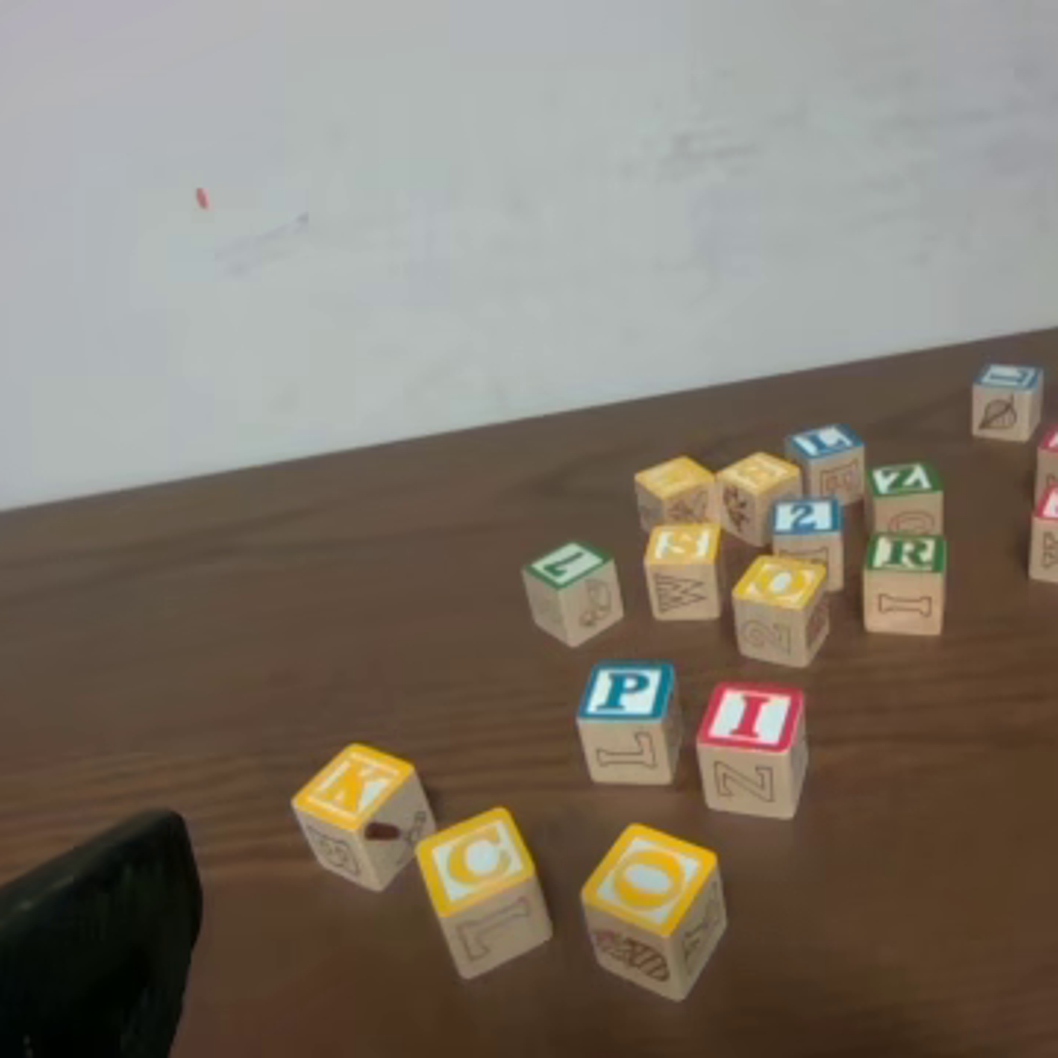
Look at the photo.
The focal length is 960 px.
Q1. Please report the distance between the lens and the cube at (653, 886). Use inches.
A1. 10.3 in

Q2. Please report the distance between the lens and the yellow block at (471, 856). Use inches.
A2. 11.0 in

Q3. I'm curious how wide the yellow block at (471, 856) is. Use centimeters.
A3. 2.9 cm

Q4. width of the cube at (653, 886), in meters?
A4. 0.040 m

